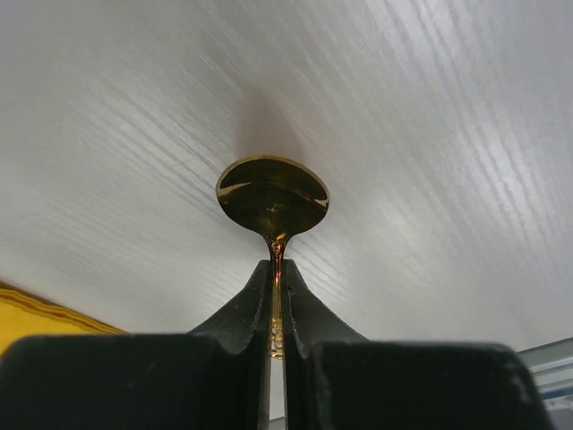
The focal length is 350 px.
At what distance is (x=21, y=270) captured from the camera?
0.520 feet

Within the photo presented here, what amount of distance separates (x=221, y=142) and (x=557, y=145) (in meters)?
0.114

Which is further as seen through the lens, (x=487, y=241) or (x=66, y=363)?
(x=487, y=241)

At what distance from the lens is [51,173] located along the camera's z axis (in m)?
0.121

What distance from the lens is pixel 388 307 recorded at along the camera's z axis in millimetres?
188

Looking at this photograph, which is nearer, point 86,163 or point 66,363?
point 66,363

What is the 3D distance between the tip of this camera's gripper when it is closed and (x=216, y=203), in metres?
0.038

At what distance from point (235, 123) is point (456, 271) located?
0.412 ft

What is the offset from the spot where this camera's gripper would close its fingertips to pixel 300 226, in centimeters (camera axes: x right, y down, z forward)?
(0.9, -1.7, -1.9)

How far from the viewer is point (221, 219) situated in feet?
0.455

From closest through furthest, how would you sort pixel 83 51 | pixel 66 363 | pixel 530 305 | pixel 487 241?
pixel 66 363
pixel 83 51
pixel 487 241
pixel 530 305

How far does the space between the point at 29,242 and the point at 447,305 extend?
202 mm

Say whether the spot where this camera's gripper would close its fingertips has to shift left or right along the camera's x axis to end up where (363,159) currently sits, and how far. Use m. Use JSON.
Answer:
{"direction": "right", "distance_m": 0.030}

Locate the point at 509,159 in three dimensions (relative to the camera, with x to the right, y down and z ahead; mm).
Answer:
(78, -21, 122)

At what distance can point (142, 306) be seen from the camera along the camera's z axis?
0.182 m

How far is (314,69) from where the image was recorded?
98mm

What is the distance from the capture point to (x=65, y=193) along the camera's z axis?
0.128m

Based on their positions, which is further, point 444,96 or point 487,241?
point 487,241

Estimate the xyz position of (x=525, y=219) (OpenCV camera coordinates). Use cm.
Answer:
(9.8, 0.1, 14.3)

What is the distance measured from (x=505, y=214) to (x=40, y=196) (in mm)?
180

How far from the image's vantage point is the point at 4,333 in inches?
7.49

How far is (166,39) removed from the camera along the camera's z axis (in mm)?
92

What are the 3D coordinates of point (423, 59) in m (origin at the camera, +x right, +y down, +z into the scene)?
(0.038, -0.044, 0.097)

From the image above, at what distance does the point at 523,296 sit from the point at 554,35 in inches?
5.45

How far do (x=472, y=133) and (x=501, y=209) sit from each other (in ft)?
0.138

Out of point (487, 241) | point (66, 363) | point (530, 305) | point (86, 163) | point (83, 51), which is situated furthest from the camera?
point (530, 305)

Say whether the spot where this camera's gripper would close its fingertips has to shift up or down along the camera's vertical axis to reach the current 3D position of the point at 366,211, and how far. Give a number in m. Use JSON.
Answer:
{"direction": "up", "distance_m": 0.023}
